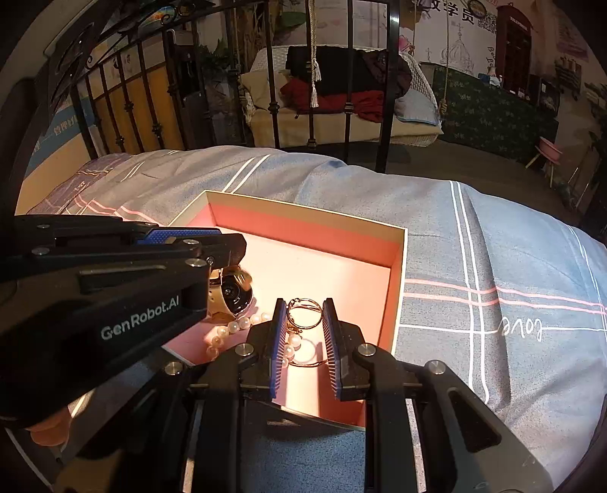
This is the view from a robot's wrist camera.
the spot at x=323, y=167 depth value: 32.3 centimeters.
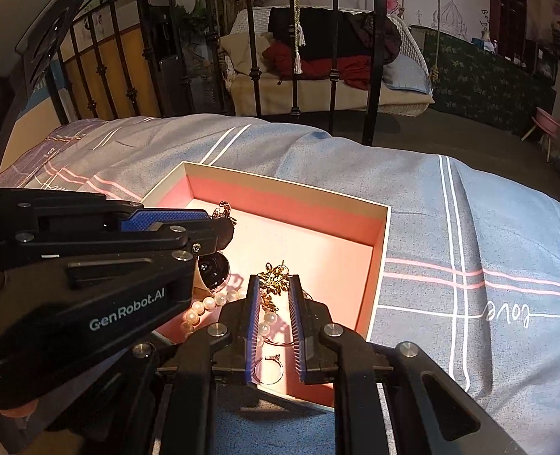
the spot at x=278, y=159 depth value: 29.1 centimeters.
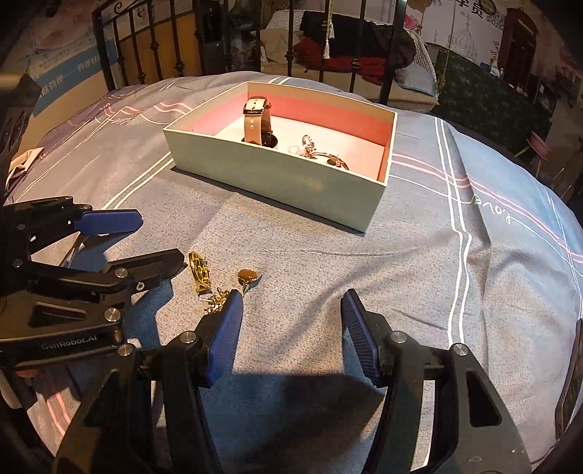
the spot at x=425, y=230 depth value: 16.3 centimeters.
